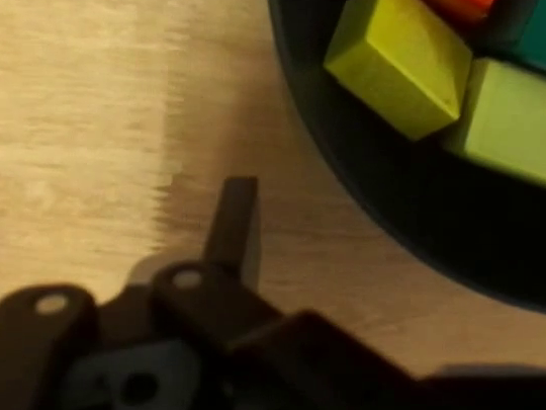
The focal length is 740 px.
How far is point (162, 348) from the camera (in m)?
0.111
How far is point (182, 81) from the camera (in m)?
0.226
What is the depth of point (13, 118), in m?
0.223
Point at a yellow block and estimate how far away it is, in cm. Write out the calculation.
Position in the image: (398, 56)
Edges: (343, 11), (461, 107)
Span in pixels = √((461 − 343)² + (107 − 11)²) = 152 px
True span ≈ 4.1 cm
Depth = focal length × true span ÷ span in pixels = 740 × 4.1 ÷ 152 = 20.0 cm
